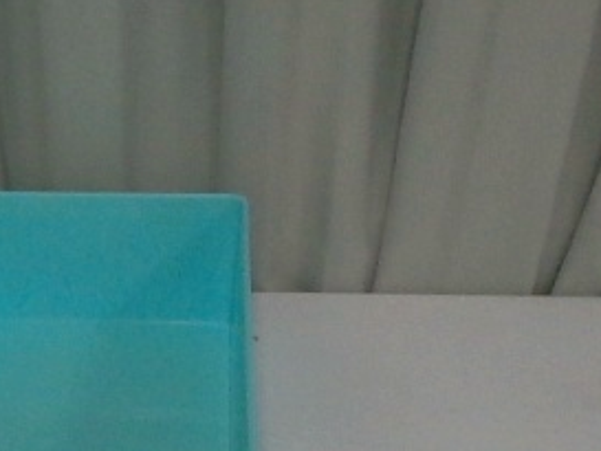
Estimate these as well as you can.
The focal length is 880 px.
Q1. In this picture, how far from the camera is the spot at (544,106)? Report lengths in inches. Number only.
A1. 25.2

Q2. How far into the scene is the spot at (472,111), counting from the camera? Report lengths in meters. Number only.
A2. 0.635

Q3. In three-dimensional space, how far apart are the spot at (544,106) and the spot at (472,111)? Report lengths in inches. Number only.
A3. 2.0

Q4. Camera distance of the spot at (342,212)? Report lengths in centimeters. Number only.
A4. 65.1

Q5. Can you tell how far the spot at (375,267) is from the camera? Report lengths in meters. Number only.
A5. 0.682

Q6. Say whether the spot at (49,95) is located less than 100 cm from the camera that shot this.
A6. Yep.

